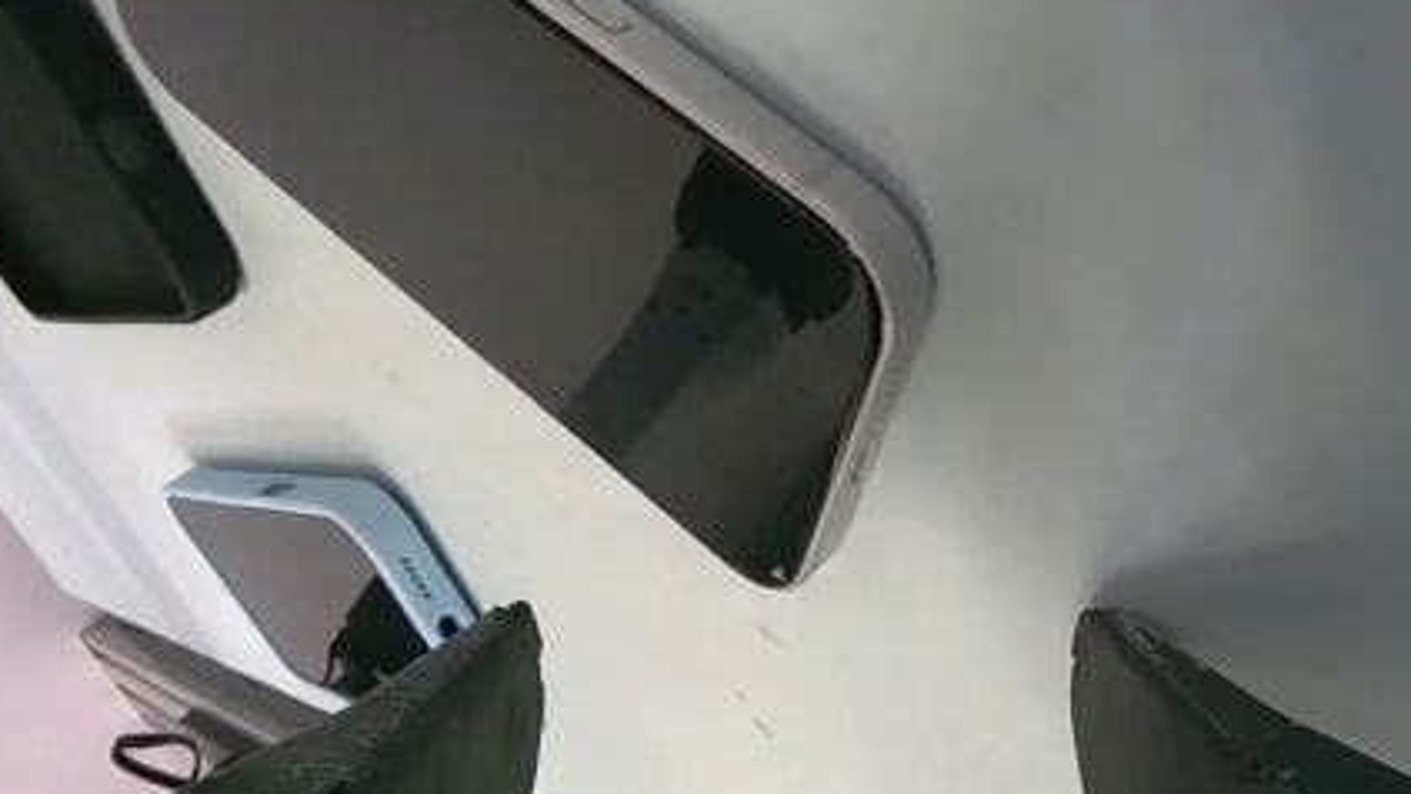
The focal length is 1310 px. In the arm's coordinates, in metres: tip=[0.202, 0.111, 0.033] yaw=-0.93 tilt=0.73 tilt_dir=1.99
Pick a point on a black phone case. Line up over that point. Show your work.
Black phone case: at (28, 165)
Going straight down, the gripper lands at: (918, 529)
Offset right in the picture ≈ -0.260 m
Offset up in the picture ≈ -0.038 m, ignoring height (the point only appears above the landing spot because of the viewpoint)
Picture right, in the arm's axes = (cos(yaw), sin(yaw)) = (cos(-0.93), sin(-0.93)) = (0.598, -0.802)
Picture up, in the arm's axes = (-sin(yaw), cos(yaw)) = (0.802, 0.598)
Move = offset right × picture right + offset up × picture up = -0.260 × (0.598, -0.802) + (-0.038) × (0.802, 0.598) = (-0.186, 0.186) m
New position = tip + move = (0.202, 0.111) + (-0.186, 0.186) = (0.016, 0.297) m
Length of the move = √((-0.186)² + 0.186²) = 0.263 m
Lined up already (within 0.02 m)? 0.263 ≥ 0.02, so no
